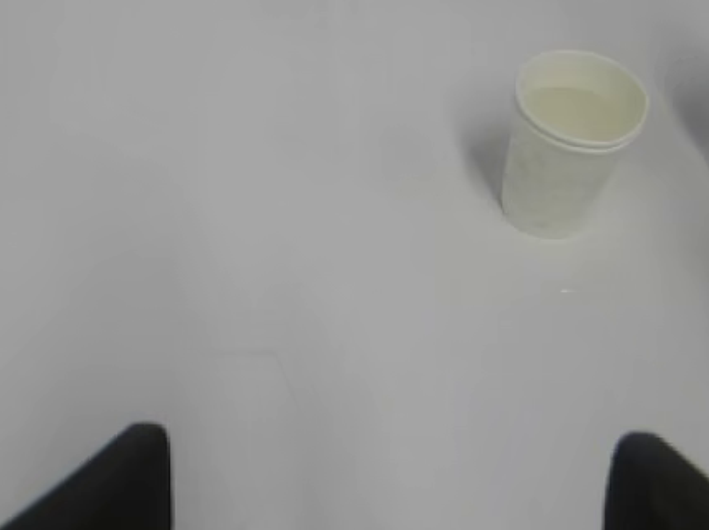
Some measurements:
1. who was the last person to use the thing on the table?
Can't tell from the photo.
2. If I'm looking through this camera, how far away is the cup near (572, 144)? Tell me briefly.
Close to 403 mm.
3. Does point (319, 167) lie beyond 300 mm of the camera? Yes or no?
yes
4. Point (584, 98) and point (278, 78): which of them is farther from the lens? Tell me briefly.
I'd go with point (278, 78).
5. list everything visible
A white cup, a light grey surface, and two dark gripper fingertips.
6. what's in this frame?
A white cup sits toward the upper right of a mostly bare light grey surface, with two dark gripper tips poking in at the bottom corners.
